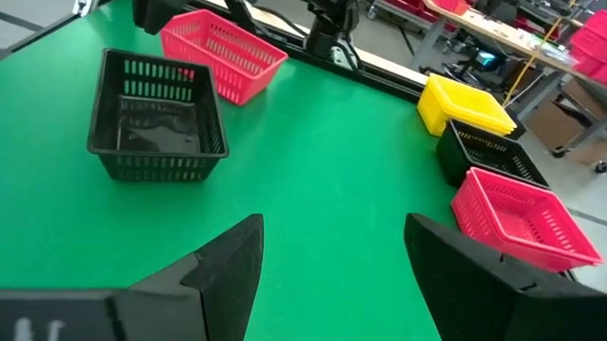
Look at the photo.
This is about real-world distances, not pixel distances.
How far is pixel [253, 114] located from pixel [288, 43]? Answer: Approximately 223mm.
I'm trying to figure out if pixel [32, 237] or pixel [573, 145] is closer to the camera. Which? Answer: Pixel [32, 237].
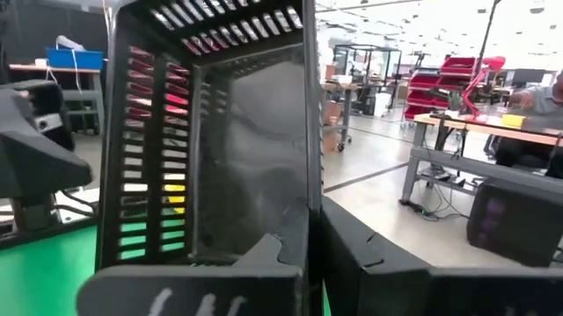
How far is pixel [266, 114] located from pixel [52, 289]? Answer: Approximately 422mm.
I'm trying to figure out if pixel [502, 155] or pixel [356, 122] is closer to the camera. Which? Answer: Pixel [502, 155].
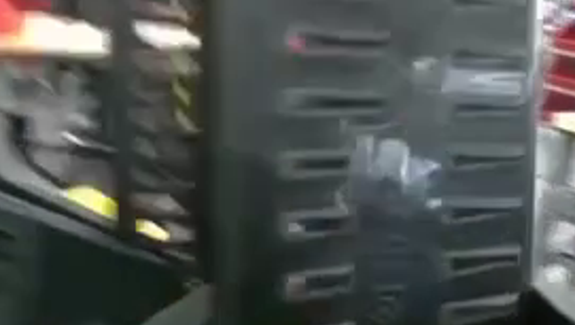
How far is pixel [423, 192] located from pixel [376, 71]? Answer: Approximately 17mm.
